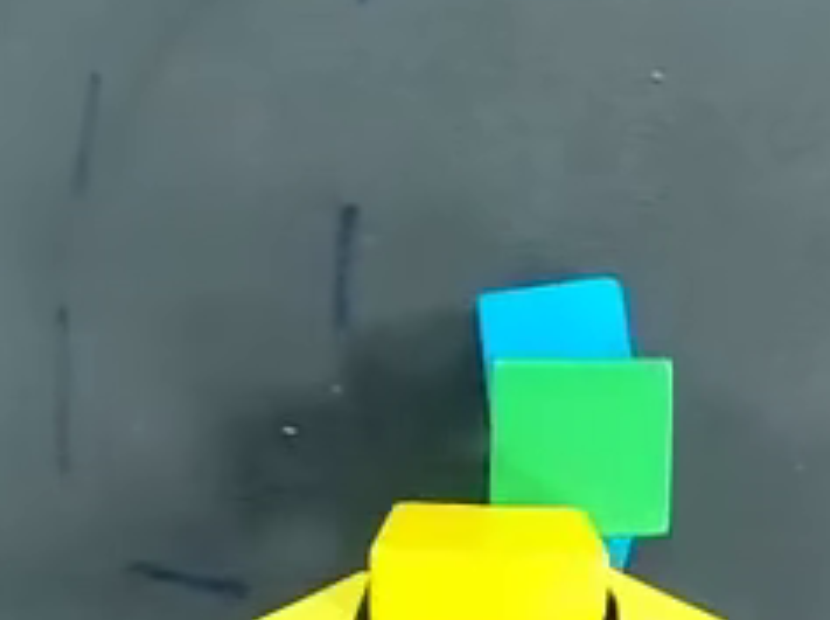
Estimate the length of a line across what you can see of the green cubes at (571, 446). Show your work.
True size ~ 3.0 cm
Endpoints: (492, 446), (670, 446)
Size in the image = 670 - 492 = 178 px
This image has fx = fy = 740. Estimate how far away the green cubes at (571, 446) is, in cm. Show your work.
Distance = focal length * true size / size in the image = 740 * 3.0 / 178 = 12.5 cm
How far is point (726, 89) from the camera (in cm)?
18.3
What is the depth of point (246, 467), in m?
0.18
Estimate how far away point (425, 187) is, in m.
0.18
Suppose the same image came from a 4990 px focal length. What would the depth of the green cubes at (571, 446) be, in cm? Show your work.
Distance = focal length * true size / size in the image = 4990 * 3.0 / 178 = 84.1 cm
